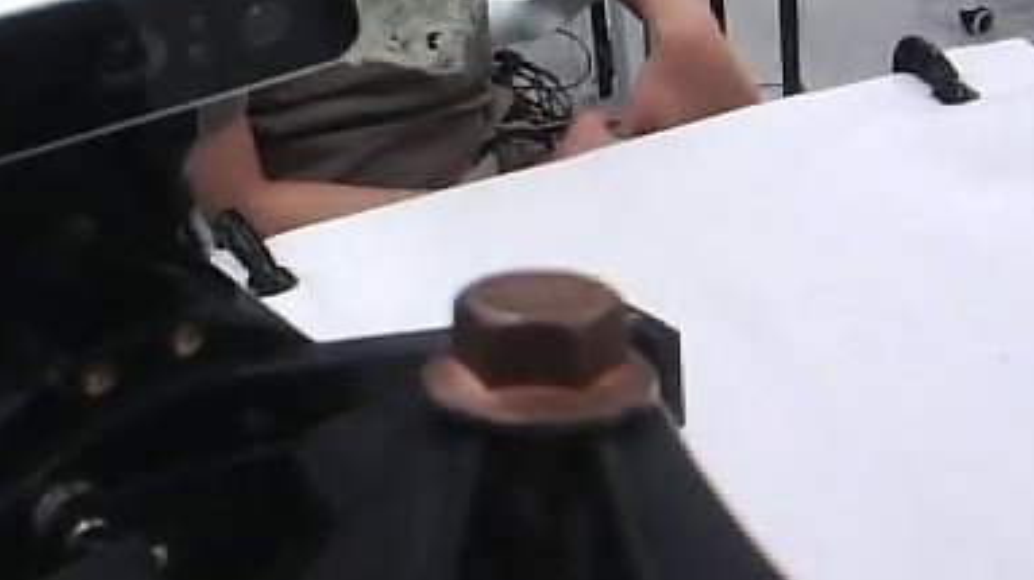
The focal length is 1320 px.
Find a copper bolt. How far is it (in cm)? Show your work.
Location: (538, 354)
Opposite edges: (449, 349), (633, 349)
Span in pixels = 633 - 449 = 184 px
Real span ≈ 1.6 cm
Distance = focal length * real span / span in pixels = 1320 * 1.6 / 184 = 11.5 cm
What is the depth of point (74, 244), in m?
0.210
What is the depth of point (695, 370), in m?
0.554
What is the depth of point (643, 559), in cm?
8.9
